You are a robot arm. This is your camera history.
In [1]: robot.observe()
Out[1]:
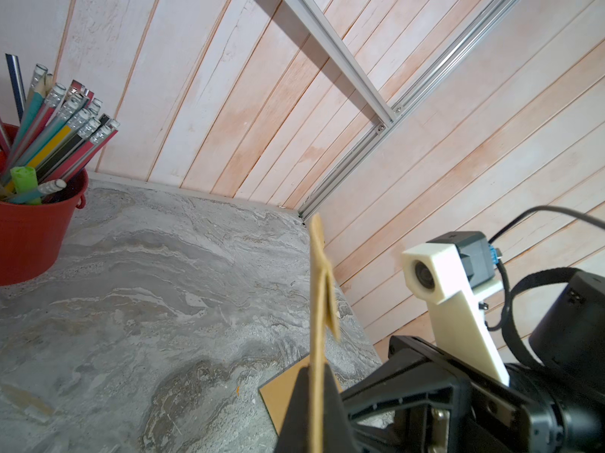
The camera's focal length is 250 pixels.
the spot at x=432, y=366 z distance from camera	155 mm
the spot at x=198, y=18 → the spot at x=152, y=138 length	193 mm
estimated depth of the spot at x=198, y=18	368 mm
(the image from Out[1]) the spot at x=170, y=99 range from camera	425 mm
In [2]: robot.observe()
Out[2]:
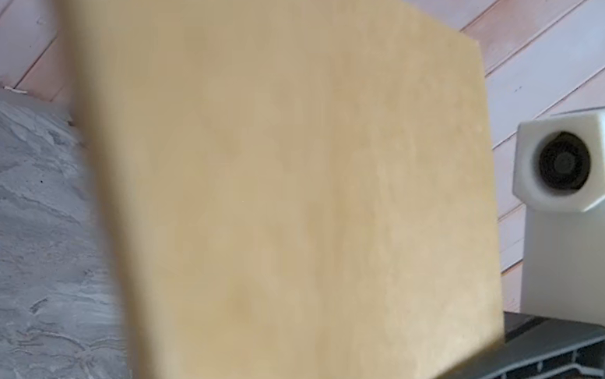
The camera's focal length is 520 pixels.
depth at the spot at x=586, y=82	573 mm
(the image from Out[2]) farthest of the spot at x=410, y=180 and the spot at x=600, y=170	the spot at x=600, y=170
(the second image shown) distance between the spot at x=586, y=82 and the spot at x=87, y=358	562 mm
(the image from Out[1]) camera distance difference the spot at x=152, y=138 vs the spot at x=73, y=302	160 mm
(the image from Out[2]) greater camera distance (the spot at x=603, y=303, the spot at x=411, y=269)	the spot at x=603, y=303
